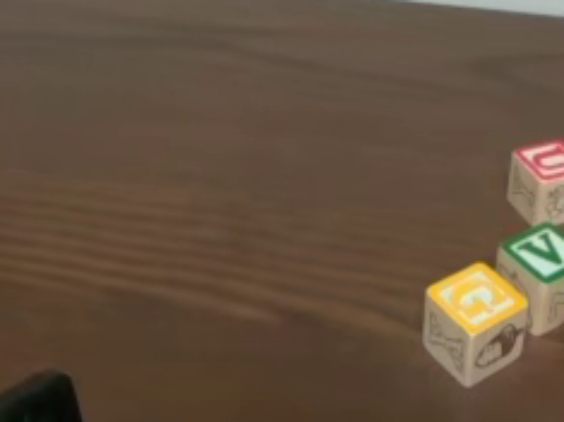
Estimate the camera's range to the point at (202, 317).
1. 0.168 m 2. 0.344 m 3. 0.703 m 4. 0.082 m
2.
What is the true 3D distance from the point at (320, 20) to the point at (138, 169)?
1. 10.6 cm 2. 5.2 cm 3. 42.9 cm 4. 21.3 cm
4.
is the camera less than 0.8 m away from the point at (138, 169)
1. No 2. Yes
2.
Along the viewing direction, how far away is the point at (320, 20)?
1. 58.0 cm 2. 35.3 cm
1.
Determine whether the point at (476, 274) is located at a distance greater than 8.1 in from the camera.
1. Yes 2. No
1.
